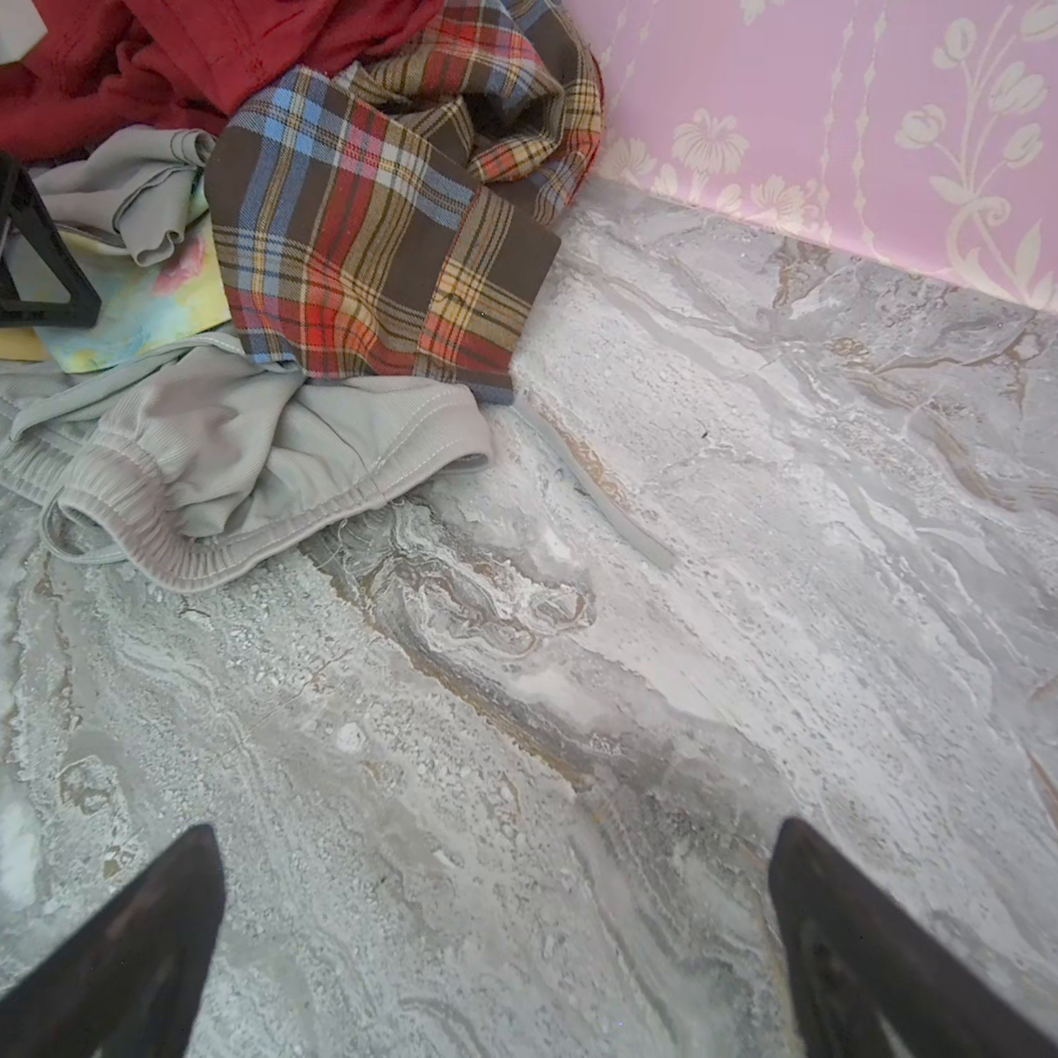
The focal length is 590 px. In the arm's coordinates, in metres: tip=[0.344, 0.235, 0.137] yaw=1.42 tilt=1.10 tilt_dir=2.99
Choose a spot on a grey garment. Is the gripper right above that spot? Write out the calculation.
Grey garment: pixel (119, 196)
Going straight down, the gripper lands at: (479, 919)
Error right in the picture ≈ -0.182 m
Error up in the picture ≈ 0.281 m
Picture right, in the arm's axes = (cos(yaw), sin(yaw)) = (cos(1.42), sin(1.42)) = (0.150, 0.989)
Picture up, in the arm's axes = (-sin(yaw), cos(yaw)) = (-0.989, 0.150)
Move = error right × picture right + error up × picture up = -0.182 × (0.150, 0.989) + 0.281 × (-0.989, 0.150) = (-0.305, -0.138) m
Target = tip + move = (0.344, 0.235) + (-0.305, -0.138) = (0.039, 0.097) m
Length of the move = √((-0.305)² + (-0.138)²) = 0.335 m
Lined up (within 0.02 m)? 0.335 ≥ 0.02, so no
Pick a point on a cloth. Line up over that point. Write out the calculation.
Cloth: pixel (196, 457)
Going straight down, the gripper lands at: (479, 919)
Error right in the picture ≈ -0.118 m
Error up in the picture ≈ 0.148 m
Picture right, in the arm's axes = (cos(yaw), sin(yaw)) = (cos(1.42), sin(1.42)) = (0.150, 0.989)
Picture up, in the arm's axes = (-sin(yaw), cos(yaw)) = (-0.989, 0.150)
Move = error right × picture right + error up × picture up = -0.118 × (0.150, 0.989) + 0.148 × (-0.989, 0.150) = (-0.164, -0.095) m
Target = tip + move = (0.344, 0.235) + (-0.164, -0.095) = (0.180, 0.140) m
Length of the move = √((-0.164)² + (-0.095)²) = 0.190 m
Lined up to begin with (within 0.02 m)? 0.190 ≥ 0.02, so no
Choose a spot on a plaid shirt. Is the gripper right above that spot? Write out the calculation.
Plaid shirt: pixel (383, 266)
Going straight down, the gripper lands at: (479, 919)
Error right in the picture ≈ -0.047 m
Error up in the picture ≈ 0.246 m
Picture right, in the arm's axes = (cos(yaw), sin(yaw)) = (cos(1.42), sin(1.42)) = (0.150, 0.989)
Picture up, in the arm's axes = (-sin(yaw), cos(yaw)) = (-0.989, 0.150)
Move = error right × picture right + error up × picture up = -0.047 × (0.150, 0.989) + 0.246 × (-0.989, 0.150) = (-0.250, -0.010) m
Target = tip + move = (0.344, 0.235) + (-0.250, -0.010) = (0.094, 0.225) m
Length of the move = √((-0.250)² + (-0.010)²) = 0.250 m
Lined up (within 0.02 m)? 0.250 ≥ 0.02, so no
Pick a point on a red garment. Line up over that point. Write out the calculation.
Red garment: pixel (166, 63)
Going straight down, the gripper lands at: (479, 919)
Error right in the picture ≈ -0.149 m
Error up in the picture ≈ 0.309 m
Picture right, in the arm's axes = (cos(yaw), sin(yaw)) = (cos(1.42), sin(1.42)) = (0.150, 0.989)
Picture up, in the arm's axes = (-sin(yaw), cos(yaw)) = (-0.989, 0.150)
Move = error right × picture right + error up × picture up = -0.149 × (0.150, 0.989) + 0.309 × (-0.989, 0.150) = (-0.328, -0.101) m
Target = tip + move = (0.344, 0.235) + (-0.328, -0.101) = (0.016, 0.134) m
Length of the move = √((-0.328)² + (-0.101)²) = 0.343 m
Lined up to begin with (within 0.02 m)? 0.343 ≥ 0.02, so no
